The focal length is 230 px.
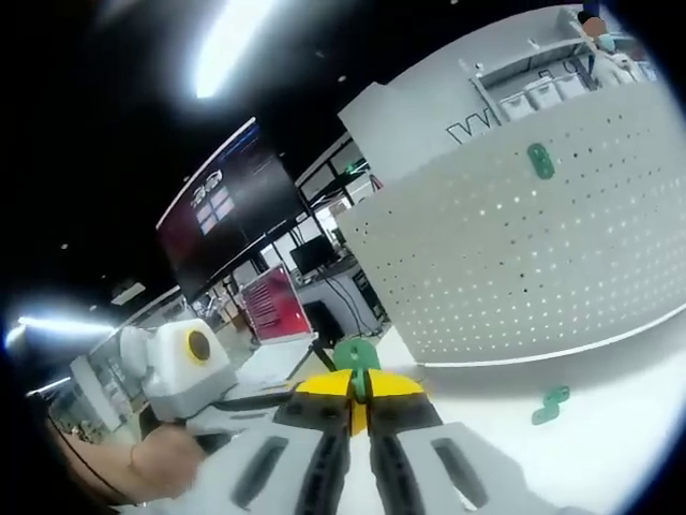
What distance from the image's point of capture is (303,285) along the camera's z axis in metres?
2.89

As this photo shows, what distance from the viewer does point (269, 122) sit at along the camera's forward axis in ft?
7.47

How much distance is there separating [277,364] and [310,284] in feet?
7.16

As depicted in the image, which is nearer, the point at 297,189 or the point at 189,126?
the point at 297,189

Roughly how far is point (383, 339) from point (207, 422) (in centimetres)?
62.6

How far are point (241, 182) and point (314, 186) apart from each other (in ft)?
13.96

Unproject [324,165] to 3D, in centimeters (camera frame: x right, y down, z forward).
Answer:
(-63.9, -192.8, 414.6)

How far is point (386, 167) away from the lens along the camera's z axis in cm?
271.2

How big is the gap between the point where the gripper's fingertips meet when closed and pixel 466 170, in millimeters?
245

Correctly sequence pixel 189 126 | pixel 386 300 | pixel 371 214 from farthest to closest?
1. pixel 189 126
2. pixel 386 300
3. pixel 371 214

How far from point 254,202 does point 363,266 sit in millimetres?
365

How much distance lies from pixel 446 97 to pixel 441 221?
2.68 m

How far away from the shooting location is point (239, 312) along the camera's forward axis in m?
4.25

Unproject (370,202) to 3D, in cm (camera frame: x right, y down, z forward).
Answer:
(2.2, -9.8, 35.4)

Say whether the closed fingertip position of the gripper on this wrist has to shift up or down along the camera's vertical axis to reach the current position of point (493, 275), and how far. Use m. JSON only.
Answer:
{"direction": "up", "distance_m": 0.039}

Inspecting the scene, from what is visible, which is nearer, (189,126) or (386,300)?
(386,300)

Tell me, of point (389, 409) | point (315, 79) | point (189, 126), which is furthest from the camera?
point (315, 79)

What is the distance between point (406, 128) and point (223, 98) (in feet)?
6.90

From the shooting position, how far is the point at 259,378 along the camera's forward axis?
575mm

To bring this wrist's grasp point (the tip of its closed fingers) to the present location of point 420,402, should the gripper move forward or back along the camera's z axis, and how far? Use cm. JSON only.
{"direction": "back", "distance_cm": 5.8}

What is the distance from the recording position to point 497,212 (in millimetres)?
246

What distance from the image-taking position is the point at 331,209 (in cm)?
458.4

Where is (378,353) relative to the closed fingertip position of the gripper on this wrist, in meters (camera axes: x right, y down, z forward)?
(0.052, 0.203, 0.489)

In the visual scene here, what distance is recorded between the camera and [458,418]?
0.28 m

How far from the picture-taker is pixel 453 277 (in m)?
0.33

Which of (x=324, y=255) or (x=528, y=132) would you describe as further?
(x=324, y=255)

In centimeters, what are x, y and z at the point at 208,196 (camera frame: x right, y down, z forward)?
(-46.2, -20.9, 57.6)
